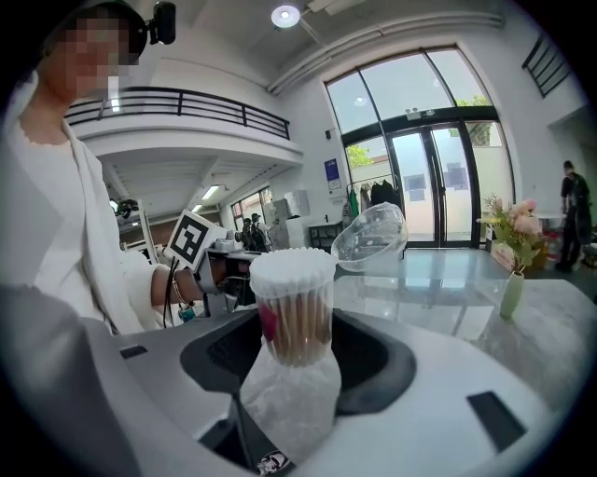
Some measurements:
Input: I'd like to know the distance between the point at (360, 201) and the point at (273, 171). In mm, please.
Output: 2568 mm.
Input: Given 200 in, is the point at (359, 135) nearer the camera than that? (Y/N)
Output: Y.
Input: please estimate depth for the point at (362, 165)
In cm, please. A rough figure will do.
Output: 267 cm.
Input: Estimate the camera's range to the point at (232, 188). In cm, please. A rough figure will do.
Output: 468 cm.
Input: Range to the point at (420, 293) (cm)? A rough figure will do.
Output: 39 cm.
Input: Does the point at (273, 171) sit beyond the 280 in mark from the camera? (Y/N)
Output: N.
